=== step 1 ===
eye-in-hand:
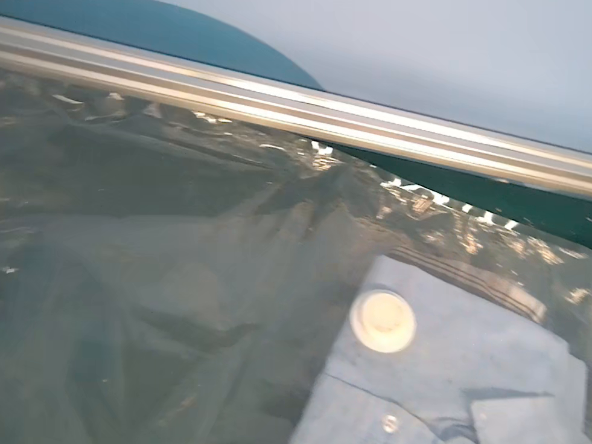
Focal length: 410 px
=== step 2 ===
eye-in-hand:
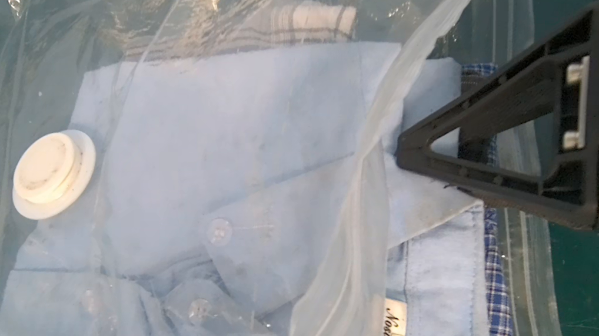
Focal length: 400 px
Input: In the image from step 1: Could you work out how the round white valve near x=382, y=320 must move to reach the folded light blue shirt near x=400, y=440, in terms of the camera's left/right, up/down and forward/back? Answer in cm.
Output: 0.9cm to the right, then 6.8cm down, then 4.0cm back
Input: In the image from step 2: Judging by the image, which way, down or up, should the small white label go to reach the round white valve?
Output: up
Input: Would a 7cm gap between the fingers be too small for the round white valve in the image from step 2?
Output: no
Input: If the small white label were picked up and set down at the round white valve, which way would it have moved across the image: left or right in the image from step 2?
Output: left
